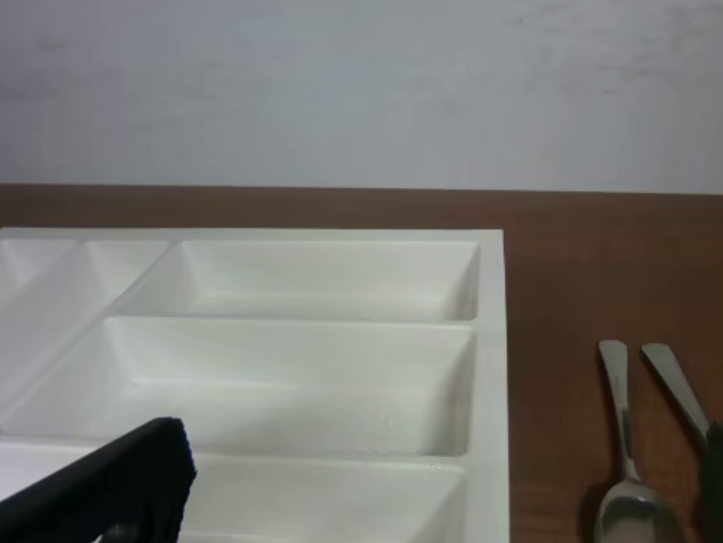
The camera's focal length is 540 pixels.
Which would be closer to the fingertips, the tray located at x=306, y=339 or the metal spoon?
metal spoon
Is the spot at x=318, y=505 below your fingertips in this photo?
yes
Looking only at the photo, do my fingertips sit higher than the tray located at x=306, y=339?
no
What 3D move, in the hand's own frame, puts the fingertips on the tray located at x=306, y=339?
8.4 cm left, 11.9 cm down, 20.8 cm forward
